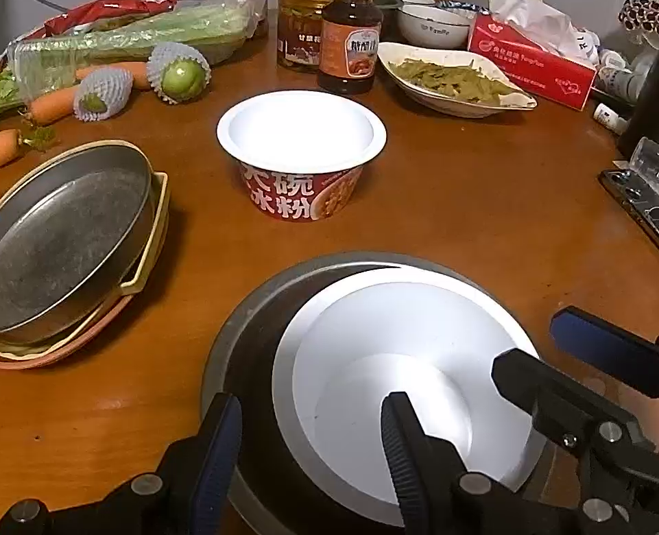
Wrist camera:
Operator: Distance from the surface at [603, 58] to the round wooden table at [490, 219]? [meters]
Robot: 0.542 m.
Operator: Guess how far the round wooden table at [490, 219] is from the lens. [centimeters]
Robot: 30.3 cm.
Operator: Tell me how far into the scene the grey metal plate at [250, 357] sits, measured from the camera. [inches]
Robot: 6.4 in.
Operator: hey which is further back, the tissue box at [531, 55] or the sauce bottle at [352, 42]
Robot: The tissue box.
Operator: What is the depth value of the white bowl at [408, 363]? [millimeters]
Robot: 195 mm.
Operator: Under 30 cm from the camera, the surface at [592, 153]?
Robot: No.
